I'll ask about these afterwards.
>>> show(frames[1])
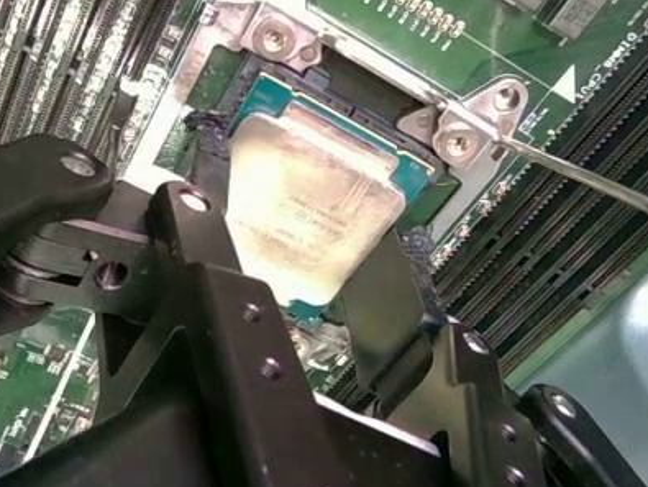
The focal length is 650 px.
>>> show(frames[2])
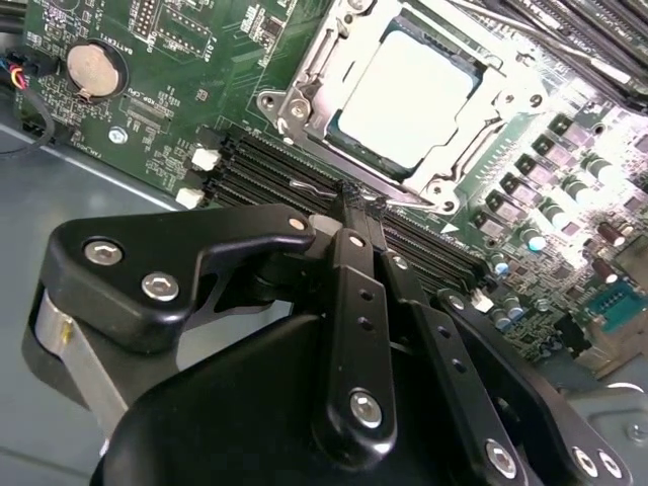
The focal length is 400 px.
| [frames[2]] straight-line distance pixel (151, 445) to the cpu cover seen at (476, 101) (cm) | 15.7 |
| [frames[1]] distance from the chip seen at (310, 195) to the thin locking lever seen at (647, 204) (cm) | 6.6 |
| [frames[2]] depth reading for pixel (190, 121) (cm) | 17.2 |
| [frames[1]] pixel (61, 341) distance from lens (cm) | 18.2 |
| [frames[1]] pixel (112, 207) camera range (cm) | 11.0 |
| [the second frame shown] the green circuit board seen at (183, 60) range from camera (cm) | 16.0 |
